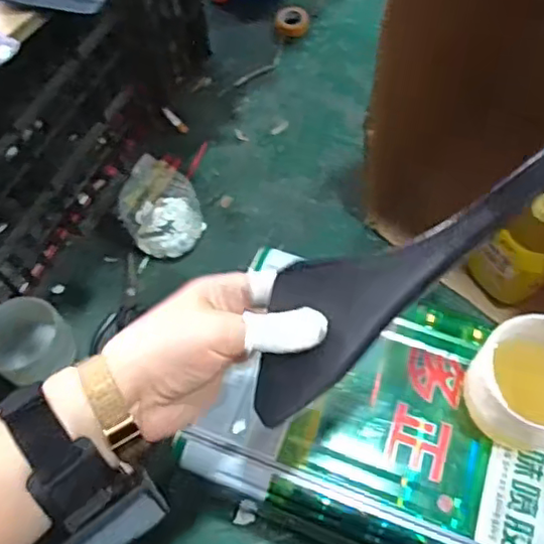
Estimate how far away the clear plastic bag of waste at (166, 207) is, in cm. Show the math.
Edges: (124, 184), (198, 240)
Actual span ~ 14.2 cm
Apparent span = sqrt((198 - 124)**2 + (240 - 184)**2) = 93 px
Focal length ~ 610 px
Depth = focal length * actual span / apparent span = 610 * 14.2 / 93 = 93.1 cm
